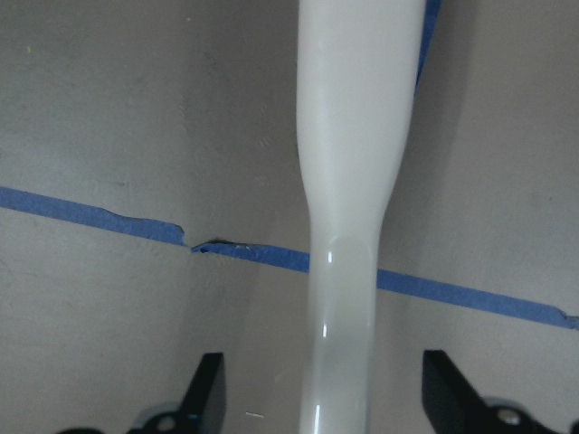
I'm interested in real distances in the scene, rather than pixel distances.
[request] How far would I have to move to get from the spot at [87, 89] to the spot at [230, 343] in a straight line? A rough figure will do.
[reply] around 5 inches
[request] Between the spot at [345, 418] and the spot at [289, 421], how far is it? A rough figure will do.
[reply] around 3 inches
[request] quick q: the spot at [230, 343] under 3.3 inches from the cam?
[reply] no
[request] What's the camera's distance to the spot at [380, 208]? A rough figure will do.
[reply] around 6 inches
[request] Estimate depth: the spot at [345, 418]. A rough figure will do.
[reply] around 6 inches
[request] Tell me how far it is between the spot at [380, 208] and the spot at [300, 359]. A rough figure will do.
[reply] around 4 inches
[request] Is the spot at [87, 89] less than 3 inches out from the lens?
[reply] no
